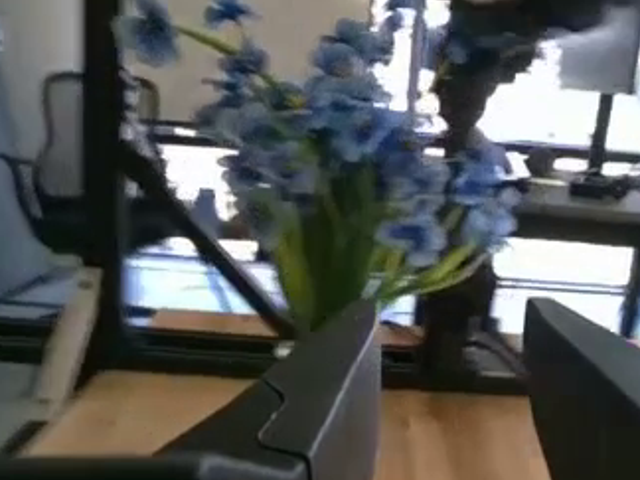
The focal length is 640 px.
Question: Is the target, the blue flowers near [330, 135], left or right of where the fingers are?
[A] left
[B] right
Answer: A

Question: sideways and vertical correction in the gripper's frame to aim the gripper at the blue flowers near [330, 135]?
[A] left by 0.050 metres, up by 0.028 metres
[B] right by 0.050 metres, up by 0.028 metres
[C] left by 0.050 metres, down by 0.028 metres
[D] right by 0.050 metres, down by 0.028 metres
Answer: C

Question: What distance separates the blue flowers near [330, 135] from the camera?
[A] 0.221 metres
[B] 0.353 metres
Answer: B

